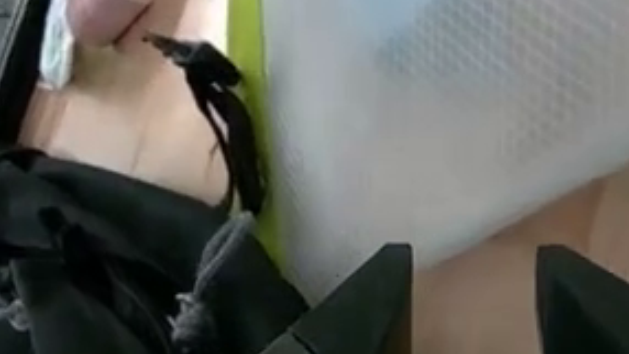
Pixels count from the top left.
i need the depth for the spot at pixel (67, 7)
Around 15.7in.

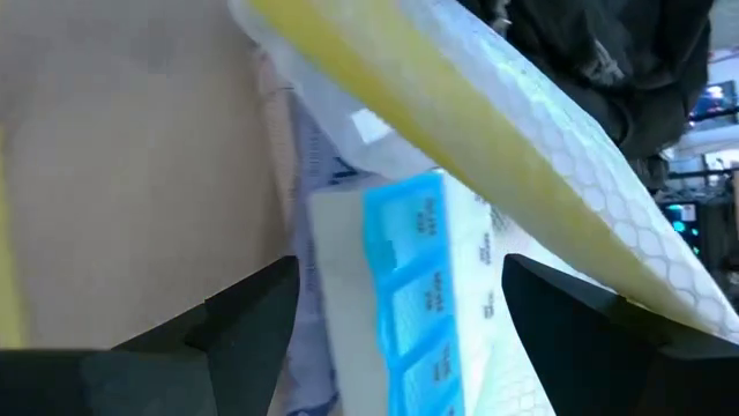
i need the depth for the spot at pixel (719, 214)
Around 99.8in.

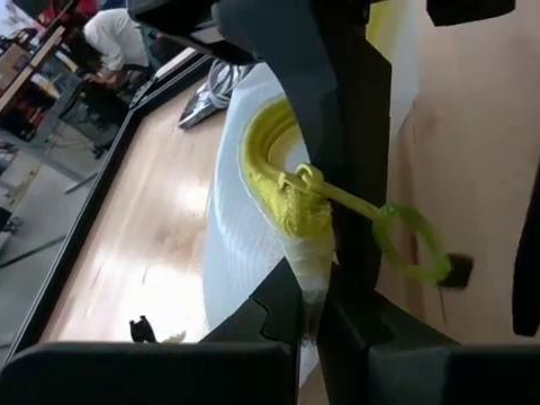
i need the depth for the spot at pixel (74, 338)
Around 16.5in.

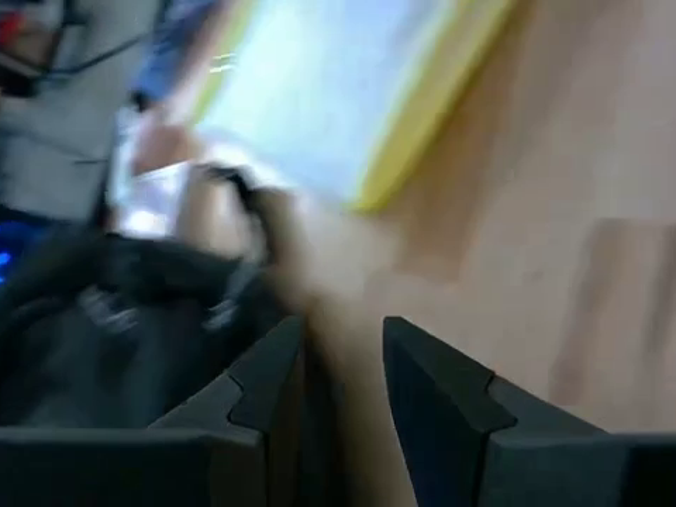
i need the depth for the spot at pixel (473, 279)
Around 7.6in.

